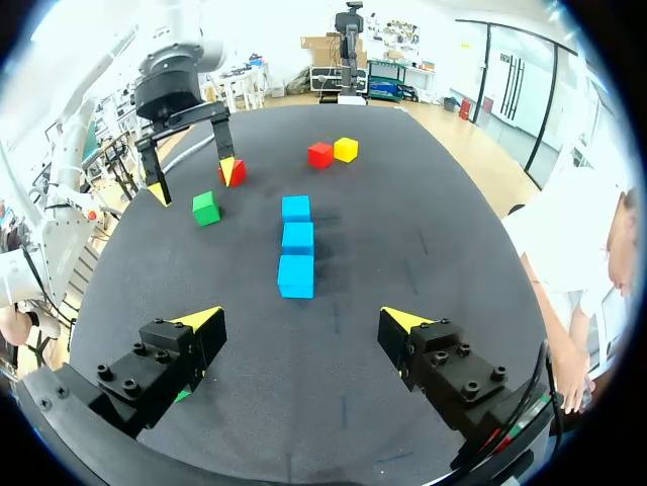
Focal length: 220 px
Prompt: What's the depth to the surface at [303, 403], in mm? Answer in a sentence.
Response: It's about 133 mm away.

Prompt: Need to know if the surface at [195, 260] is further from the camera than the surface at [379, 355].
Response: Yes

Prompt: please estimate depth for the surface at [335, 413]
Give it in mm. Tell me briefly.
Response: About 126 mm from the camera.

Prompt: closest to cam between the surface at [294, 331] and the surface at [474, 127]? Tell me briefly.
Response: The surface at [294, 331], I think.

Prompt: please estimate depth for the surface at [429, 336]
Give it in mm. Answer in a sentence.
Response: That's 63 mm.

